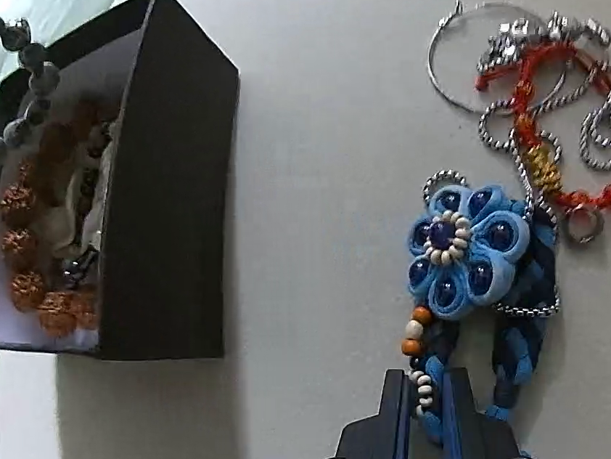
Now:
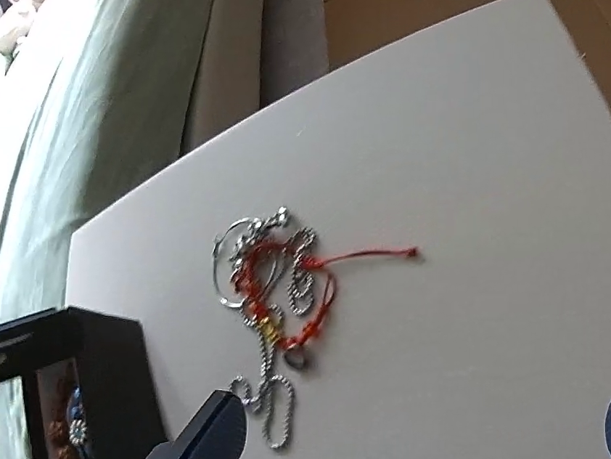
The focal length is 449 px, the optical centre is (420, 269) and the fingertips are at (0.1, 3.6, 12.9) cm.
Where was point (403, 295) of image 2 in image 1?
out of view
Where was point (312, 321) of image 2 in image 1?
out of view
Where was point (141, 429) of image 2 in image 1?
[196, 215]
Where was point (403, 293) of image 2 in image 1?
out of view
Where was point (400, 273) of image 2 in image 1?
out of view
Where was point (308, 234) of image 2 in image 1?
out of view
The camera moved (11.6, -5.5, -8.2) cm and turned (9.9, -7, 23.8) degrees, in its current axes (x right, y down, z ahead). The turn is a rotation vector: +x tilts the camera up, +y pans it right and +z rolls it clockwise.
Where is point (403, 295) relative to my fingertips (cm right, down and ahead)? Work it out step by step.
In image 1: out of view, so can't triangulate
Depth by eye ≈ 19.3 cm
Right of the camera = (x - centre x) * depth / focal length = (403 - 420) * 19.3 / 449 = -0.7 cm
Down from the camera = (y - centre y) * depth / focal length = (295 - 269) * 19.3 / 449 = 1.1 cm
Offset = (right, down, depth) - fingertips = (-0.7, 1.1, 19.3) - (0.1, 3.6, 12.9) = (-0.8, -2.5, 6.4) cm
Between the fingers? no
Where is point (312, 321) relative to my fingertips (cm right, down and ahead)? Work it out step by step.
In image 1: out of view, so can't triangulate
Depth by eye ≈ 20.6 cm
Right of the camera = (x - centre x) * depth / focal length = (312 - 420) * 20.6 / 449 = -5.0 cm
Down from the camera = (y - centre y) * depth / focal length = (321 - 269) * 20.6 / 449 = 2.4 cm
Offset = (right, down, depth) - fingertips = (-5.0, 2.4, 20.6) - (0.1, 3.6, 12.9) = (-5.1, -1.2, 7.7) cm
Between the fingers? no
